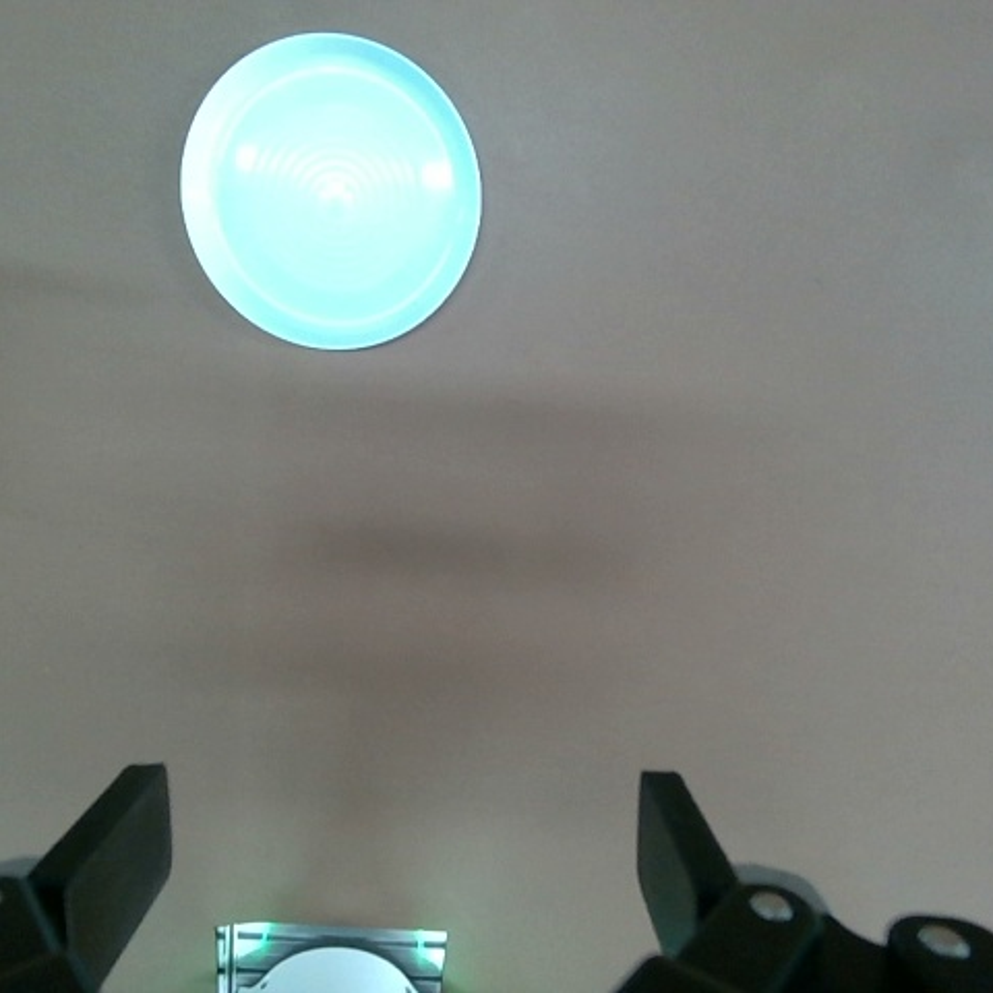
The distance from the gripper fingertips to the light blue plate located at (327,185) is what? Answer in inches. Just the number.
=> 17.3
